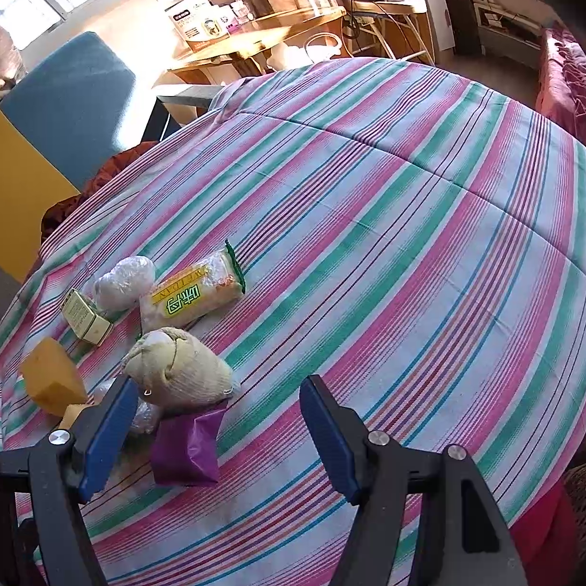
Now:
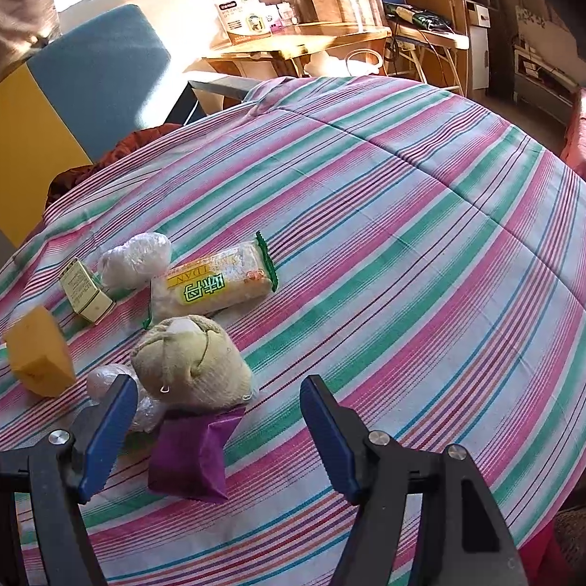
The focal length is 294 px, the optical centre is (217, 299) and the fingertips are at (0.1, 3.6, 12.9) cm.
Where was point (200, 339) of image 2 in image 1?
[169, 346]
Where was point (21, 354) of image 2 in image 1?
[34, 383]
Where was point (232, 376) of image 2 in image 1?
[205, 374]
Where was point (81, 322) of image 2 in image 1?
[85, 346]
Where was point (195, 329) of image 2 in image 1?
[165, 339]
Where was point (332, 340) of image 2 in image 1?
[302, 330]
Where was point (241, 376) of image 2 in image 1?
[218, 373]
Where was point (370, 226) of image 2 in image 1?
[330, 215]
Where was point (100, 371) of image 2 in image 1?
[104, 386]
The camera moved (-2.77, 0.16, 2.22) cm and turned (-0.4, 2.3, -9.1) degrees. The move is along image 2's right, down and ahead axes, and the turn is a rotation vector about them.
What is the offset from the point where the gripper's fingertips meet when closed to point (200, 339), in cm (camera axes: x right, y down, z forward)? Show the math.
Same point in image 1: (169, 346)
Lens distortion: small
With the camera's turn undone = (169, 346) rotated by (0.4, -2.3, 9.1) degrees = (150, 335)
Disparity in x = 150 - 200 = -50 px
Pixels from centre = 150 - 217 = -67 px
Depth = (focal length × move right - pixels from centre × move ahead) / disparity = (294 × (-2.77) - (-67) × 2.22) / (-50) = (-814.38 - (-148.74)) / (-50) = -665.64 / (-50) = 13.3 cm
Right of the camera = (x - centre x) × depth / focal length = (200 - 217) × 13.3 / 294 = -0.8 cm
Down from the camera = (y - centre y) × depth / focal length = (339 - 299) × 13.3 / 294 = 1.8 cm
Offset = (right, down, depth) - fingertips = (-0.8, 1.8, 13.3) - (0.1, 3.6, 12.9) = (-0.9, -1.8, 0.4) cm
Would the fingertips close on that exact spot? maybe
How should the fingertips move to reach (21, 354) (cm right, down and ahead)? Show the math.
Same point in image 1: (34, 383)
Lens distortion: too large to triangulate
Depth by eye ≈ 21.1 cm
Right of the camera ≈ -17.1 cm
Down from the camera ≈ 4.8 cm
Offset = (right, down, depth) - fingertips = (-17.1, 4.8, 21.1) - (0.1, 3.6, 12.9) = (-17.2, 1.2, 8.2) cm
Would the fingertips close on that exact spot? no
